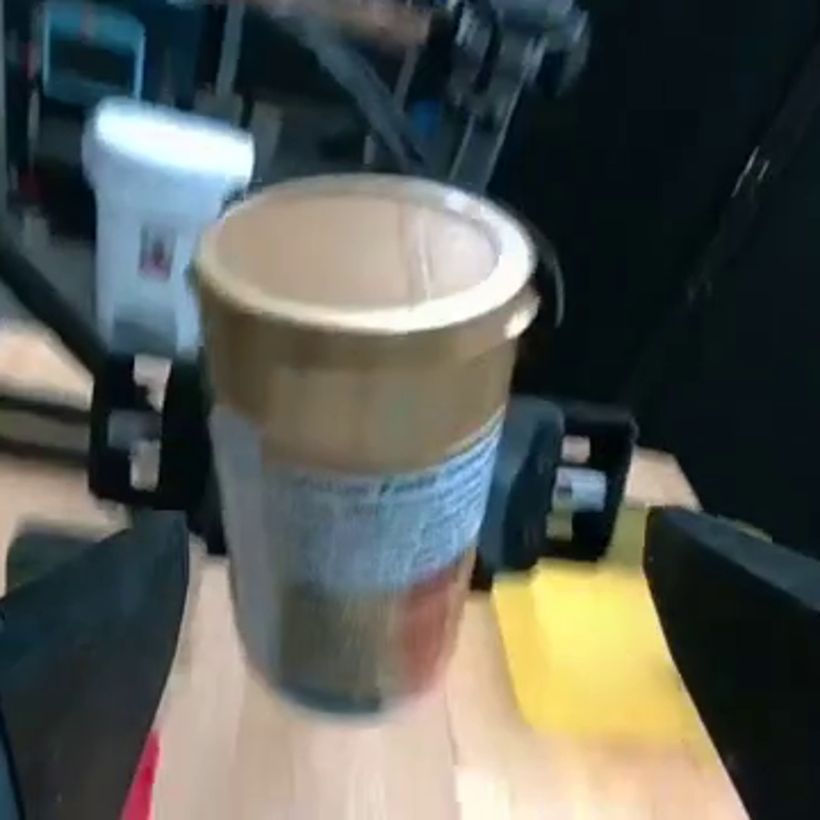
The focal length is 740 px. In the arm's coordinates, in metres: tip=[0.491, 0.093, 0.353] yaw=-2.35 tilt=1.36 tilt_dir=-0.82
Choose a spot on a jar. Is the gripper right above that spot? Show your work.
Jar: at (358, 458)
Where the gripper would land: below the picture
Error right in the picture: about -0.007 m
Error up in the picture: about 0.023 m
Picture right, in the arm's axes = (cos(yaw), sin(yaw)) = (cos(-2.35), sin(-2.35)) = (-0.703, -0.711)
Picture up, in the arm's axes = (-sin(yaw), cos(yaw)) = (0.711, -0.703)
Move = error right * picture right + error up * picture up = -0.007 * (-0.703, -0.711) + 0.023 * (0.711, -0.703) = (0.021, -0.011) m
Target = tip + move = (0.491, 0.093) + (0.021, -0.011) = (0.512, 0.082) m
Distance to move = sqrt(0.021^2 + (-0.011)^2) = 0.024 m
Lined up (within 0.02 m)? 0.024 >= 0.02, so no
